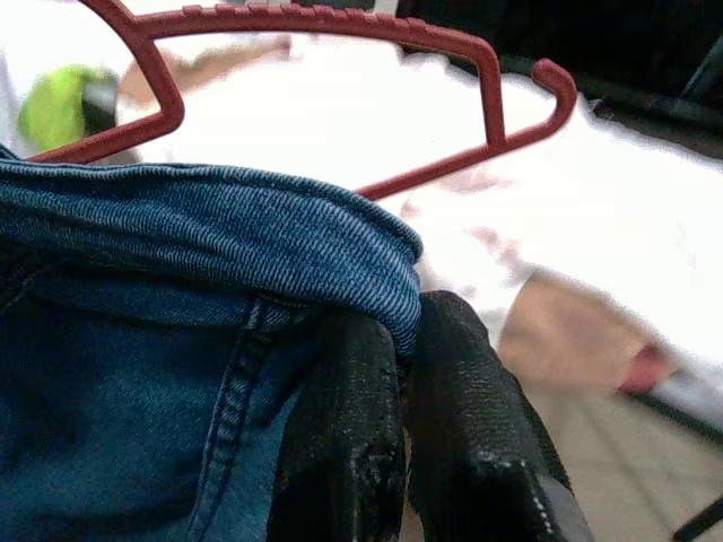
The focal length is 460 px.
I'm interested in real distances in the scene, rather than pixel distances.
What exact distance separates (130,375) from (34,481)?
38 millimetres

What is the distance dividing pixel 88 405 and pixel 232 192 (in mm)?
71

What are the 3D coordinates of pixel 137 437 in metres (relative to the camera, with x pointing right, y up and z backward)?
(-0.055, -0.042, -0.110)

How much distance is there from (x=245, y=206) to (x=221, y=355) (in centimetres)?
3.8

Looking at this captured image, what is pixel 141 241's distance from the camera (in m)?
0.090

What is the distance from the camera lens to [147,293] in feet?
0.337

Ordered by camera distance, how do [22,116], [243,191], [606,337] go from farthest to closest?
[22,116] > [606,337] > [243,191]

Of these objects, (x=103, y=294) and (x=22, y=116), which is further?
(x=22, y=116)

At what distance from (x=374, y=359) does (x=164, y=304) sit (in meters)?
0.057

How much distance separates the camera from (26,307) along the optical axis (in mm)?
115

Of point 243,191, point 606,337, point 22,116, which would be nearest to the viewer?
point 243,191

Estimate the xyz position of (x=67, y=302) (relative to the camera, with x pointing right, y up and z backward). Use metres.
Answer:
(-0.073, -0.009, -0.111)

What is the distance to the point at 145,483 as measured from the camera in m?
0.112

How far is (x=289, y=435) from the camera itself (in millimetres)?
65

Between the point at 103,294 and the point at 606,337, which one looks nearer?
the point at 103,294

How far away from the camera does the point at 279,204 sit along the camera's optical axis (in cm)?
8.7

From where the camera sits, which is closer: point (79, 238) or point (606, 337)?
point (79, 238)

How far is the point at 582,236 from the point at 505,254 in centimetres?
7.2

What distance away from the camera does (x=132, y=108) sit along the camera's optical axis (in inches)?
13.96

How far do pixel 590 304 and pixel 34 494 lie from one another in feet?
0.842

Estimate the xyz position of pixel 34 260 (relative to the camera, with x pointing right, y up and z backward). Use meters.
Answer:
(-0.077, 0.001, -0.106)

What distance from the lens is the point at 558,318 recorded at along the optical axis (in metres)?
0.248

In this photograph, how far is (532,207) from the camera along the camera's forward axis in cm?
30.6
